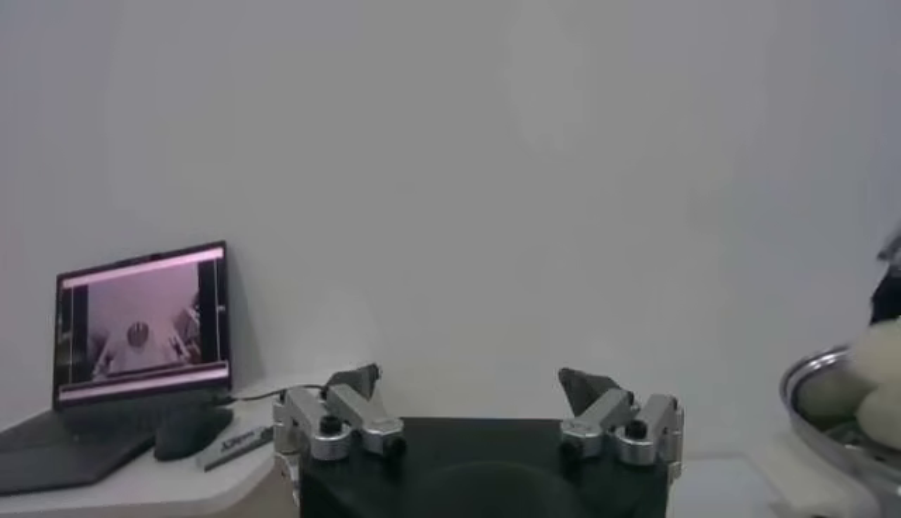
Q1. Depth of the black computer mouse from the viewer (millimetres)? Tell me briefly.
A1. The black computer mouse is at a depth of 550mm.

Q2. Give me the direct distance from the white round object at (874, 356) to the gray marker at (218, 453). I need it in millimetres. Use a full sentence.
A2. The direct distance between the white round object at (874, 356) and the gray marker at (218, 453) works out to 616mm.

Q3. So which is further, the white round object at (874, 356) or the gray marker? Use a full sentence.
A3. Comparing the white round object at (874, 356) with the gray marker, the object at greater depth is the gray marker.

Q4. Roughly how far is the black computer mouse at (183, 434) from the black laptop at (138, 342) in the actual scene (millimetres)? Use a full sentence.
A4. Measured in 3D, the distance from the black computer mouse at (183, 434) to the black laptop at (138, 342) is 360mm.

